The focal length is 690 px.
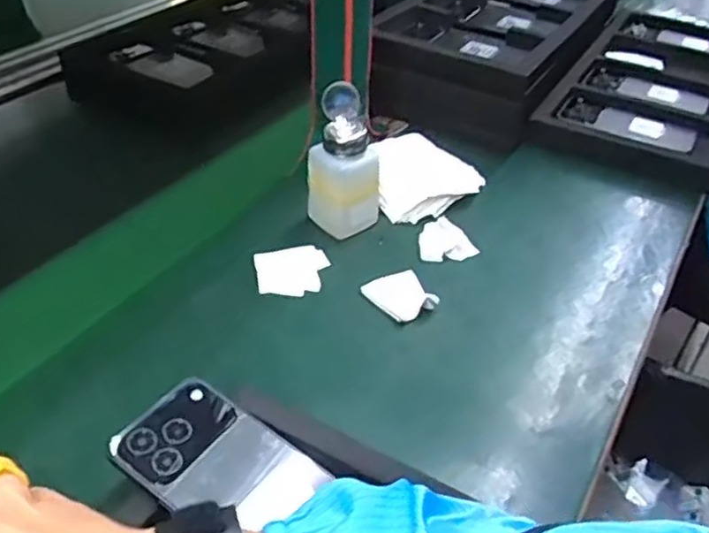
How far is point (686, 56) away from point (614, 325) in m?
0.601

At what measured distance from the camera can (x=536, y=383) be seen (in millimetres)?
526

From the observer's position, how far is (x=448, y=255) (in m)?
0.633

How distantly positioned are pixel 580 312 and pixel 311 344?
0.232 metres

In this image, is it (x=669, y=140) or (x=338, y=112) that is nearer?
(x=338, y=112)

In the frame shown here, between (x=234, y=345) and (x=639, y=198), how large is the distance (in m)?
0.449

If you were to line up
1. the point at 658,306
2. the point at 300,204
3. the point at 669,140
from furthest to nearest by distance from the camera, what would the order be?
the point at 669,140, the point at 300,204, the point at 658,306

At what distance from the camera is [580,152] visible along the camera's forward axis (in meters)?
0.770

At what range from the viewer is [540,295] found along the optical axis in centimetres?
58.6

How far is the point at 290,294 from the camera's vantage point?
59.0 cm

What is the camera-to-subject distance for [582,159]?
761 mm

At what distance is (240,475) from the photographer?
41.3 centimetres

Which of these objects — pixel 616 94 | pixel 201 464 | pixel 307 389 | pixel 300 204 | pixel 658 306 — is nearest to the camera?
pixel 201 464

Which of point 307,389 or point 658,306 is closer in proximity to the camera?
point 307,389

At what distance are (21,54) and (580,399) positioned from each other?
2.669ft

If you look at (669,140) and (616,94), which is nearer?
(669,140)

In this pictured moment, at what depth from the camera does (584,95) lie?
2.787ft

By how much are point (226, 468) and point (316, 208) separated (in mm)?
298

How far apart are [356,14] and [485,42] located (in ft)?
0.791

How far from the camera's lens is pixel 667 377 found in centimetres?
71.9

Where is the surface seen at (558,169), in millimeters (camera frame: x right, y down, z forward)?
(225, -107, 748)

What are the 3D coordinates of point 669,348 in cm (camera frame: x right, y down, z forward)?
(58.1, 15.1, 123.3)

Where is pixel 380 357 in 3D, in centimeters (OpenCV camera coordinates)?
(2.1, 7.2, 54.0)
